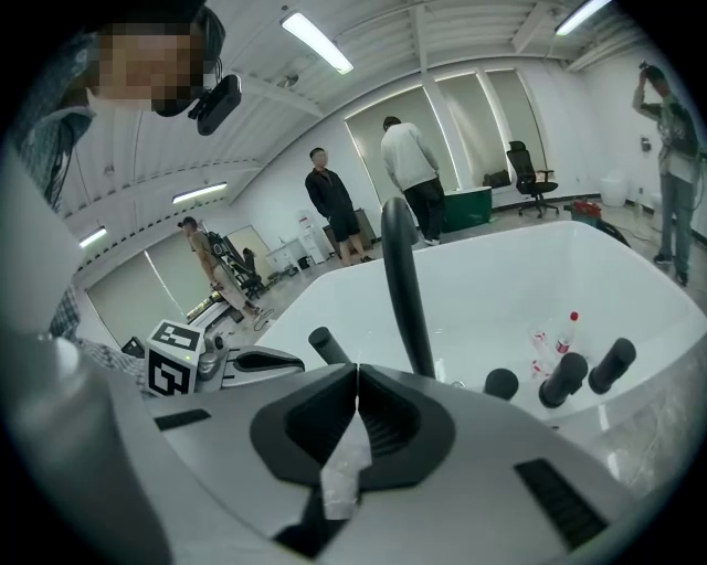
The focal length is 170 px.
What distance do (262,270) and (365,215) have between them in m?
3.249

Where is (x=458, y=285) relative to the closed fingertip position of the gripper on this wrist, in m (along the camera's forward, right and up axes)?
(0.629, 0.502, 0.036)

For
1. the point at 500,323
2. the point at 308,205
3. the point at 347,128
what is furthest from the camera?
the point at 308,205

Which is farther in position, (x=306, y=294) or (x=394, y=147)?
(x=394, y=147)

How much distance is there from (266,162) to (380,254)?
332.4 cm

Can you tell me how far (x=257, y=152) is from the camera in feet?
9.110

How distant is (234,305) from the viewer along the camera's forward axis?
2.177 meters

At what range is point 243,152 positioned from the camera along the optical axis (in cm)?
248.3

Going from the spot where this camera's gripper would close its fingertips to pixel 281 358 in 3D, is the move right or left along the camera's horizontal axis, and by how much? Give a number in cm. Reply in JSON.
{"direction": "left", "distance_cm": 9.9}

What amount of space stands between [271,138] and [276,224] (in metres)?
2.117

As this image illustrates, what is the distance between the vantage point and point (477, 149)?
2.061 metres

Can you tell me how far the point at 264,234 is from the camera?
4.394 metres

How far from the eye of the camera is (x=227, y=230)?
155.18 inches

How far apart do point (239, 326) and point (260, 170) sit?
3.530m

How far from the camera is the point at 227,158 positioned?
91.11 inches

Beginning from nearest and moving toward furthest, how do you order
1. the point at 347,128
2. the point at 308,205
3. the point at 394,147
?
the point at 394,147 → the point at 347,128 → the point at 308,205

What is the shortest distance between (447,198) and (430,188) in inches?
25.78

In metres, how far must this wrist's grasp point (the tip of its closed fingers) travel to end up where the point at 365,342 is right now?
0.921

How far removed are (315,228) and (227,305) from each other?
122.18 inches

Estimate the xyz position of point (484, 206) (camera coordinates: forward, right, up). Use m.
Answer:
(2.018, 1.909, 1.121)

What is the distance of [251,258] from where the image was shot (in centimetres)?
351.1

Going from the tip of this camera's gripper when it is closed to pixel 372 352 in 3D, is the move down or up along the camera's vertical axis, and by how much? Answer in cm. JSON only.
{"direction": "down", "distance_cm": 35.3}

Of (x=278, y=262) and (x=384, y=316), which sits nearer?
(x=384, y=316)

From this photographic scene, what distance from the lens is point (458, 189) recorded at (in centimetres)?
260.3

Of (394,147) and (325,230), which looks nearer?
(394,147)

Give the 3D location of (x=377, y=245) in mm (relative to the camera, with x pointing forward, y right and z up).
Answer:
(3281, 412, 724)

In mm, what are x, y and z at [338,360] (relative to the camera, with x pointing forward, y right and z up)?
(208, -24, -104)
